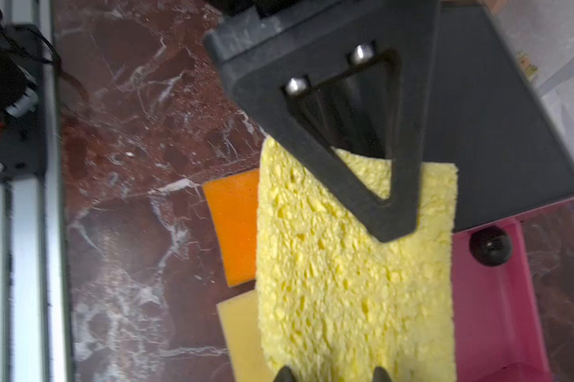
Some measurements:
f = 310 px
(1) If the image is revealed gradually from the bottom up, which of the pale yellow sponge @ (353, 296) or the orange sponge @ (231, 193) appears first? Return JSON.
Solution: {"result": "the pale yellow sponge"}
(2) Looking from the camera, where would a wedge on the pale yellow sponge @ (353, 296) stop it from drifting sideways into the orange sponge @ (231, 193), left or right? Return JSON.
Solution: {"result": "left"}
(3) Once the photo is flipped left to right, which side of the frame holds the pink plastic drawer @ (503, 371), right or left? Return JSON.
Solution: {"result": "left"}
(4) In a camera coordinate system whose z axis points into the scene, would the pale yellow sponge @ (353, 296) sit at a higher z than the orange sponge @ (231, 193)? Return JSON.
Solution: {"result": "no"}
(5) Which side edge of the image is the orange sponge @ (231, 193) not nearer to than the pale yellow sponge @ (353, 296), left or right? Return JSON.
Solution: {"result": "right"}
